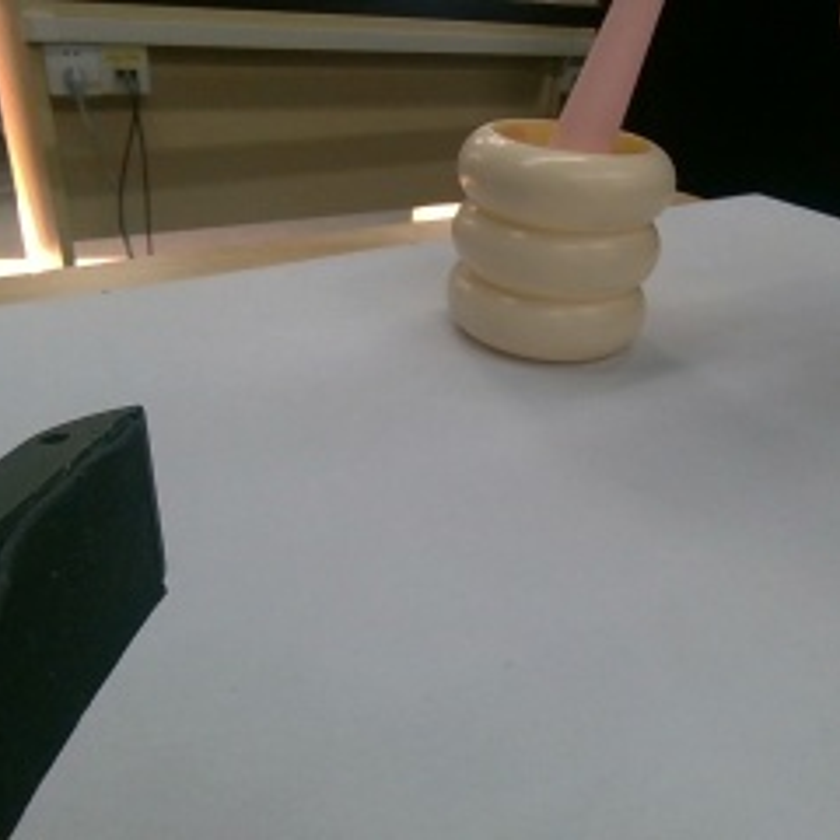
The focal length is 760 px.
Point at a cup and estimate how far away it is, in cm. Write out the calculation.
Location: (551, 229)
Endpoints: (534, 359), (570, 152)
Apparent size = sqrt((570 - 534)^2 + (359 - 152)^2) = 210 px
Actual size: about 9.5 cm
Distance from the camera = focal length * actual size / apparent size = 760 * 9.5 / 210 = 34.4 cm
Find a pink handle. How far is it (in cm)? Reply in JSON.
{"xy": [593, 113], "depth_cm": 34.6}
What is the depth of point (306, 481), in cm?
27.6
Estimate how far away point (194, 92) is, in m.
1.463
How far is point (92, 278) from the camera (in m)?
0.448
